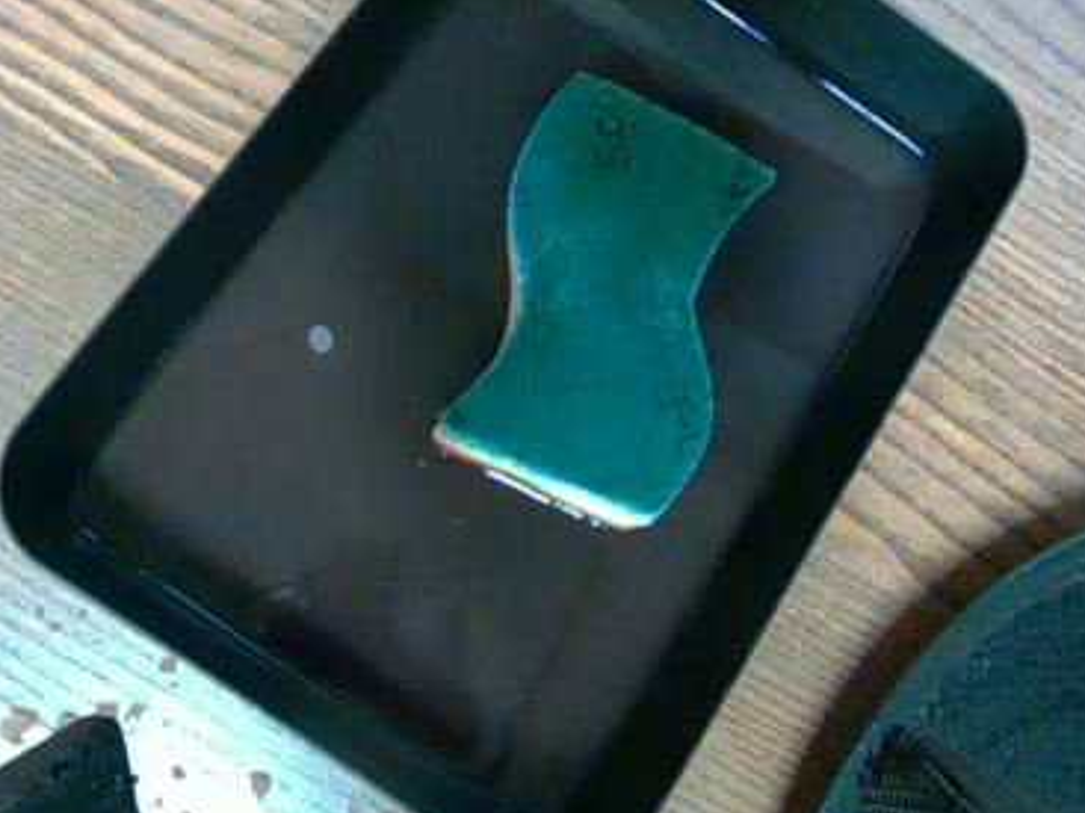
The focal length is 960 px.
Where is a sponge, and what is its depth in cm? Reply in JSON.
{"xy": [604, 300], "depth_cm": 27.2}
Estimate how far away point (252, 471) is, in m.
0.278
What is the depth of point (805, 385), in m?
0.307
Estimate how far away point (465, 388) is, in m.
0.291
